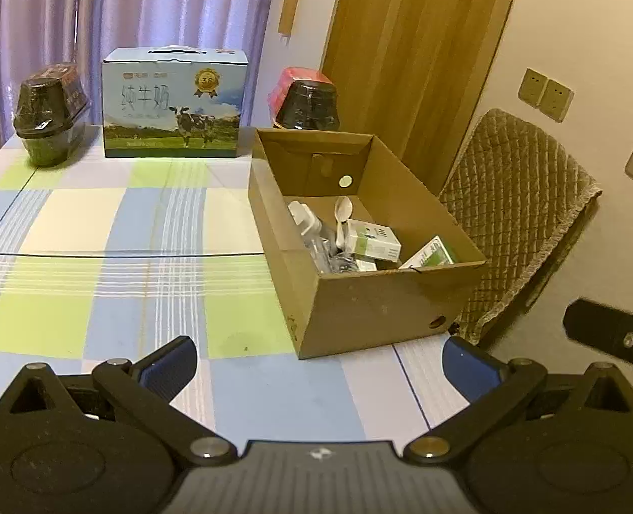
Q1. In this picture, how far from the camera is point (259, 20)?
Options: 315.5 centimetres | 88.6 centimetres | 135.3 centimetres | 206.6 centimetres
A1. 135.3 centimetres

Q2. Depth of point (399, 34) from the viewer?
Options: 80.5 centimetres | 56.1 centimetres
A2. 80.5 centimetres

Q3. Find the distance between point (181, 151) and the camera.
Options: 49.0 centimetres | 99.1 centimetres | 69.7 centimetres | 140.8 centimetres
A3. 69.7 centimetres

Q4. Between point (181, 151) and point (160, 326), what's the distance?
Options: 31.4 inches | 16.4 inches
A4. 16.4 inches

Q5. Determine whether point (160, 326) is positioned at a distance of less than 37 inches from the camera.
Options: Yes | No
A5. Yes

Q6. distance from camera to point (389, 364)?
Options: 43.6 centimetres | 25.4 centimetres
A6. 43.6 centimetres

